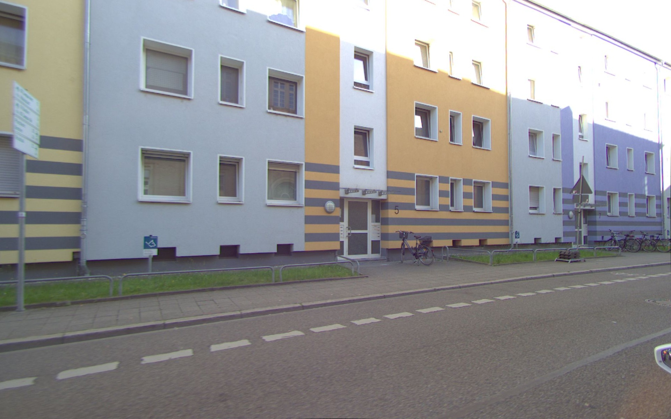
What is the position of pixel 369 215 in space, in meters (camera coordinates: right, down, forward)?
(1.20, 0.11, 13.02)

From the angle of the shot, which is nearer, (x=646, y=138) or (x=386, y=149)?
(x=386, y=149)

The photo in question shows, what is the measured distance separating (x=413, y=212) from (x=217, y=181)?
737 cm

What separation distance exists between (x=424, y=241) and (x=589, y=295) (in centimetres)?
495

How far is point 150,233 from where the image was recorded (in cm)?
893

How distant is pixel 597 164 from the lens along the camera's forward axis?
20100 millimetres

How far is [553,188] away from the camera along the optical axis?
18591 mm

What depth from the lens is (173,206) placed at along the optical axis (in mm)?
9218

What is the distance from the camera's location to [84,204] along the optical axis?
8261mm

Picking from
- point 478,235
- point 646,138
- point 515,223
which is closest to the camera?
point 478,235

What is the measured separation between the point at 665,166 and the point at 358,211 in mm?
25662

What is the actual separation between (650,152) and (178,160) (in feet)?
95.1

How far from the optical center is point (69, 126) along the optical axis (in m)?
8.12

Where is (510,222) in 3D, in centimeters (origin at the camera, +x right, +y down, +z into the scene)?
(827, 47, 1650)

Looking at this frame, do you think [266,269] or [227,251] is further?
[227,251]

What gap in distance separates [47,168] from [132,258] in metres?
2.70

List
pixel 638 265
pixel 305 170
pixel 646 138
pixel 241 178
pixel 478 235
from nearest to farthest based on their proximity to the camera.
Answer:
pixel 241 178
pixel 305 170
pixel 638 265
pixel 478 235
pixel 646 138

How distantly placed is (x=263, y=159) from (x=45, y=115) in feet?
17.0

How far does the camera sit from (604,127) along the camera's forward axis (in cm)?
2061

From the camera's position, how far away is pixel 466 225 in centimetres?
1502

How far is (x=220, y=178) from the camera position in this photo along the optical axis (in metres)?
10.3

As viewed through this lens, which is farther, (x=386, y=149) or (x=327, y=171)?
(x=386, y=149)

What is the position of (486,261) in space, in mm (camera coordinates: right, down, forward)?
(5130, 1635, 11877)
